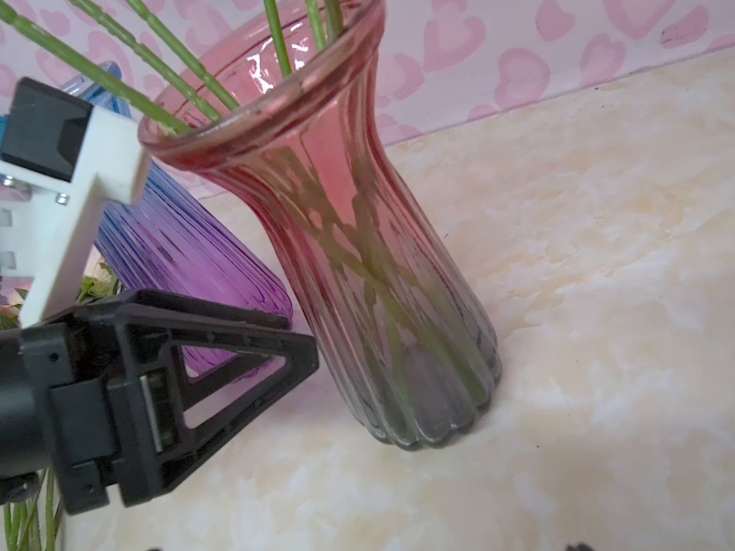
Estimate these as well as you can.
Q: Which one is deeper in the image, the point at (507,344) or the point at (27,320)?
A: The point at (507,344).
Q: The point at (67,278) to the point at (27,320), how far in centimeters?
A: 1.9 centimeters.
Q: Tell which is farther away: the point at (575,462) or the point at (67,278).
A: The point at (575,462).
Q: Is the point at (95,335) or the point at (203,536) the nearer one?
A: The point at (95,335).
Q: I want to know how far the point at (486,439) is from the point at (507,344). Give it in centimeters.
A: 6.6 centimeters.
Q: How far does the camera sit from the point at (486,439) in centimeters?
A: 26.1 centimeters.
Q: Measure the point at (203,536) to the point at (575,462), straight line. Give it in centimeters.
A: 24.7 centimeters.
